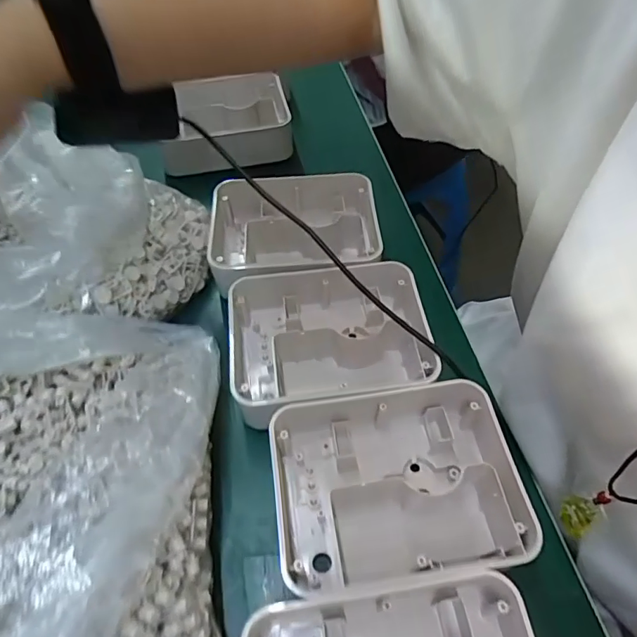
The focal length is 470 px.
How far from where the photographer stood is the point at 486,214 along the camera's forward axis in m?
1.103

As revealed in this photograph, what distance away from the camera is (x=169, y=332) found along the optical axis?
0.303m

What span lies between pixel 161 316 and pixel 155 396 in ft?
0.303

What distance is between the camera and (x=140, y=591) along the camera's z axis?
0.200 metres

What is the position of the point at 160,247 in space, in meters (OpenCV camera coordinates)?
(-0.114, -0.051, 0.339)

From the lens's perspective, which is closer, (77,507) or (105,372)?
(77,507)

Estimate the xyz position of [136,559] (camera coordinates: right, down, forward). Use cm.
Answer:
(-7.9, 10.4, 20.3)

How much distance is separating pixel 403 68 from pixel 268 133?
18.9 cm

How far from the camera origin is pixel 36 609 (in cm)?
16.8

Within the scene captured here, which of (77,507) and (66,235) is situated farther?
(66,235)

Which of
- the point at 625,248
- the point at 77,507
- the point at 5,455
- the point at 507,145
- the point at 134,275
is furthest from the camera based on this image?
the point at 134,275

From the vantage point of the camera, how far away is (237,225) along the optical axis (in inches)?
15.62

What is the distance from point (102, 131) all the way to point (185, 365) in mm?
148

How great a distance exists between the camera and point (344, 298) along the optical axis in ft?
1.155

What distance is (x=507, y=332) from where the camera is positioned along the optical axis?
408mm

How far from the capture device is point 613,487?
0.716ft

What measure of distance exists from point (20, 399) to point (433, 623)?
0.821ft

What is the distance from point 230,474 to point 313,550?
0.066 m

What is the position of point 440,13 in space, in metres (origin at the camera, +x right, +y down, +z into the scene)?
(0.060, -0.151, 0.233)

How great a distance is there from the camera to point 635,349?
188mm

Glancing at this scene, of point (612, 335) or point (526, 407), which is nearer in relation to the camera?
point (612, 335)

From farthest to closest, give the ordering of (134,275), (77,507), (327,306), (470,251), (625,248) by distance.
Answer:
1. (470,251)
2. (327,306)
3. (134,275)
4. (77,507)
5. (625,248)

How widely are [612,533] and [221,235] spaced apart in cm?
32.9
